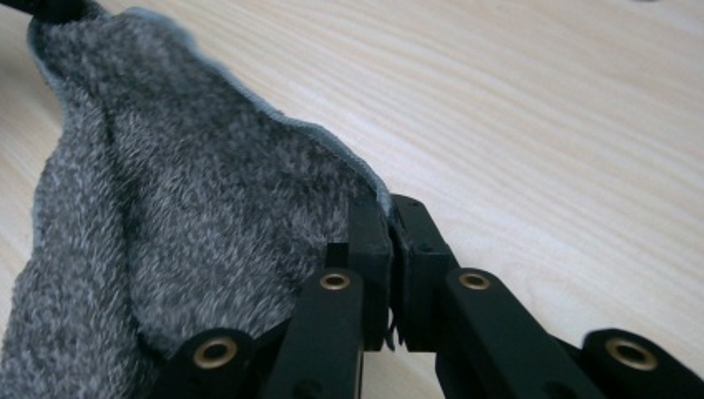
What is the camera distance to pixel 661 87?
0.23m

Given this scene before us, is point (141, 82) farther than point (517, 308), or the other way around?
point (141, 82)

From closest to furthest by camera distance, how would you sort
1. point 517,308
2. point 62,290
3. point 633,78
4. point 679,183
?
point 517,308 < point 62,290 < point 679,183 < point 633,78

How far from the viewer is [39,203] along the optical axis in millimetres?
199

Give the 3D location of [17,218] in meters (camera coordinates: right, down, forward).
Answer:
(-0.193, 0.011, 0.207)

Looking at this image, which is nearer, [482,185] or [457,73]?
[482,185]

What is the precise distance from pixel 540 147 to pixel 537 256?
0.226 ft

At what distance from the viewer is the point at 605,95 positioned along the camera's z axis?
0.23m

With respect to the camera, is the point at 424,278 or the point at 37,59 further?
the point at 37,59

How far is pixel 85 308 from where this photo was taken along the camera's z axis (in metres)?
0.17

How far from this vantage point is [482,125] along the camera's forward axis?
0.22 meters

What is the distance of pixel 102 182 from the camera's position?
20.3 cm

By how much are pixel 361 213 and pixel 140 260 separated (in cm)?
14.5

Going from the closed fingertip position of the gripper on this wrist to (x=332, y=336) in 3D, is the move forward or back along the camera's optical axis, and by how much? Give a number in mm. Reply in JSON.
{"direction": "back", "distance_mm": 54}

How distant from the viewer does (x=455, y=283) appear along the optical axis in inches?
2.87

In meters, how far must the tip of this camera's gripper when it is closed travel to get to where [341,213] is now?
0.07

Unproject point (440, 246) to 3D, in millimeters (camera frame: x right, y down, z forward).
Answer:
(21, 11, 84)

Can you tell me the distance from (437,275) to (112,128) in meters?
0.23

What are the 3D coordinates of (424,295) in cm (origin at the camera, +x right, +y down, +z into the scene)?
(1.7, 2.2, 8.2)

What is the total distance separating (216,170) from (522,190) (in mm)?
174

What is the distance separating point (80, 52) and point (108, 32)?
2.5 cm

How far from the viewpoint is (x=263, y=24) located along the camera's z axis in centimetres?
26.7

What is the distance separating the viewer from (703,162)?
20.6 centimetres

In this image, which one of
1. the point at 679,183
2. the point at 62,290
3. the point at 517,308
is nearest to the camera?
the point at 517,308

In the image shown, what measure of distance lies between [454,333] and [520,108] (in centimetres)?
19.9

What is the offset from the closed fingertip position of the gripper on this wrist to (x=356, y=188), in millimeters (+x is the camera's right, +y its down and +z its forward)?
(-7, -12, 63)

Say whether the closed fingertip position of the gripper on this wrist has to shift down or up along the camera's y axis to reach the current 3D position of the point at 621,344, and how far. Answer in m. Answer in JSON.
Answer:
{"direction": "down", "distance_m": 0.017}
